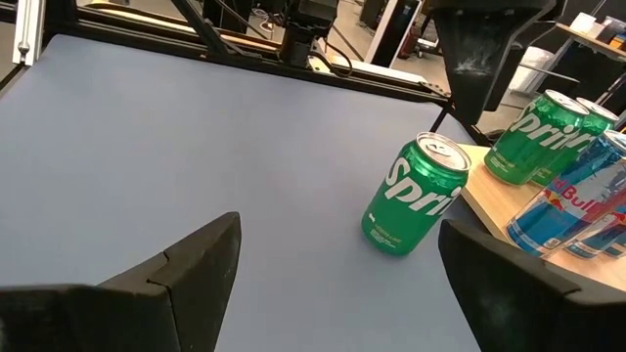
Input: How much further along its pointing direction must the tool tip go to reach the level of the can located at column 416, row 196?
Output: 15.3 cm
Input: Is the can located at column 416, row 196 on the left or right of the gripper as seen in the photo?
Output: Right
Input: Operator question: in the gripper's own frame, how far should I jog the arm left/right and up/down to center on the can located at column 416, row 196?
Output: 7.3 cm right, 5.5 cm down
